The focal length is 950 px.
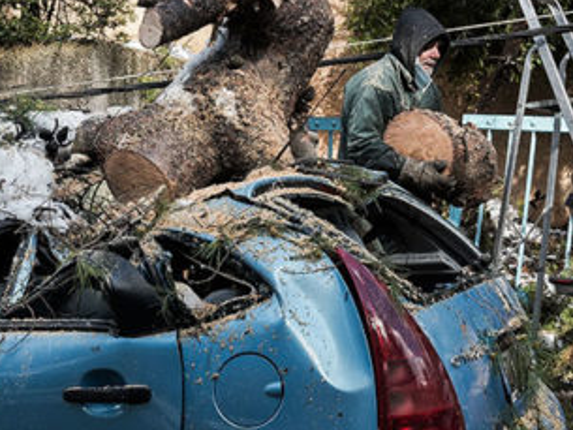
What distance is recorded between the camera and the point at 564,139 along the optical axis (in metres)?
7.82

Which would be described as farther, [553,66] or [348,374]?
[553,66]

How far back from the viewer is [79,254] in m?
2.67

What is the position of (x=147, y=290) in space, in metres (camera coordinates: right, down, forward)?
(-0.37, 0.20, 2.49)

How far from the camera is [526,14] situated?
17.9 ft

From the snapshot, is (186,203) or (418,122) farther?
(418,122)

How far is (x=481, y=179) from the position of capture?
4.86m

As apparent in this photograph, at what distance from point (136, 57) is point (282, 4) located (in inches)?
161

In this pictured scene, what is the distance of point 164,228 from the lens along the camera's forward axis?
2760 mm

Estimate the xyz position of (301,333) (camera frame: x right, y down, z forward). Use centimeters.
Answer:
(4, 30, 239)

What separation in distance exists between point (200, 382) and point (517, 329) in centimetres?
118

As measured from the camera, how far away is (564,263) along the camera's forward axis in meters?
7.08

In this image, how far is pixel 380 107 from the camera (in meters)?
4.73

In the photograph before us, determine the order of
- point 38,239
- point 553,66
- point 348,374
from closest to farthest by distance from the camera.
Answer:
point 348,374, point 38,239, point 553,66

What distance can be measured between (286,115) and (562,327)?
9.37 feet

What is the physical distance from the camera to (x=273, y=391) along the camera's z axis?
92.9 inches

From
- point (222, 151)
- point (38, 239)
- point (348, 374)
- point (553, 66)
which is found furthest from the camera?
point (553, 66)

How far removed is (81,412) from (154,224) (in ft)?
2.00

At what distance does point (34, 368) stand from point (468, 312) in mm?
1255

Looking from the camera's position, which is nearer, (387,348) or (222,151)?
(387,348)

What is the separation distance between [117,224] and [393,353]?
95 centimetres

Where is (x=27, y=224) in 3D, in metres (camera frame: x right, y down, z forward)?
(-0.80, 0.03, 2.89)

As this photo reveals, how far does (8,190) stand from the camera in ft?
10.1
